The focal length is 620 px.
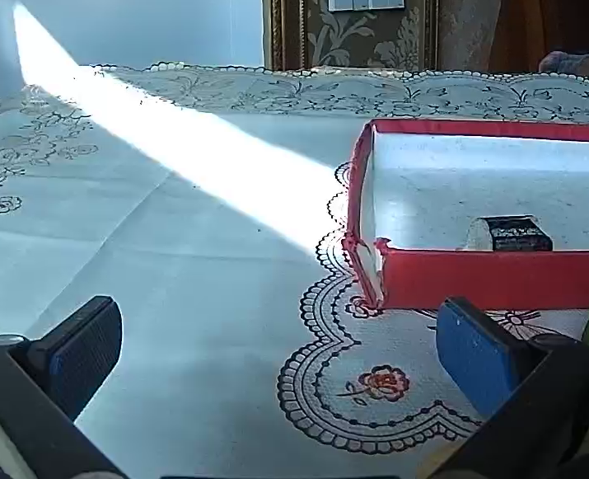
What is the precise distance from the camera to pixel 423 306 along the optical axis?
0.857 feet

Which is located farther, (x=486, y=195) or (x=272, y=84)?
(x=272, y=84)

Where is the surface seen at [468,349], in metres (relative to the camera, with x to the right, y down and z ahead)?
(0.036, 0.023, 0.123)

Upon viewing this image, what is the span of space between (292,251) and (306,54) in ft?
2.413

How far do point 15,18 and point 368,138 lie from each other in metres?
0.625

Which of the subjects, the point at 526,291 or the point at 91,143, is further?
the point at 91,143

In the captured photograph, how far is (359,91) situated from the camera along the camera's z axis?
2.076ft

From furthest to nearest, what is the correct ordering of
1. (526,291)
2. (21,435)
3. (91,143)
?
(91,143), (526,291), (21,435)

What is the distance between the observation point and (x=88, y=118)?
1.772 feet

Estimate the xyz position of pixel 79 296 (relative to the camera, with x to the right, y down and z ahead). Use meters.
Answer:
(-0.098, 0.028, 0.270)

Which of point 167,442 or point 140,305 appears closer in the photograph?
point 167,442

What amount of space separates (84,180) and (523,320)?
0.956 ft

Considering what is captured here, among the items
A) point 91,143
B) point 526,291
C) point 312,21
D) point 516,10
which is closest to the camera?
point 526,291

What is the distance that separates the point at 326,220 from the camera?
0.349 m

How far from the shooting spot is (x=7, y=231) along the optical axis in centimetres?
32.8

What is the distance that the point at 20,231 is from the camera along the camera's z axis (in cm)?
32.8

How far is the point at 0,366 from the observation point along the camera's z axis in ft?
0.291

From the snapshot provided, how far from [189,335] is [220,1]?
0.786 m

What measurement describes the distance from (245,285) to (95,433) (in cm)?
11.0

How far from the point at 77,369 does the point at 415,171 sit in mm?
334

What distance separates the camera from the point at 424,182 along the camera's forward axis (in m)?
0.395

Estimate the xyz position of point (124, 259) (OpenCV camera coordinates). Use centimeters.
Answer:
(-8.5, 1.1, 30.3)

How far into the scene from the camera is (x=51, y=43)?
0.815 meters
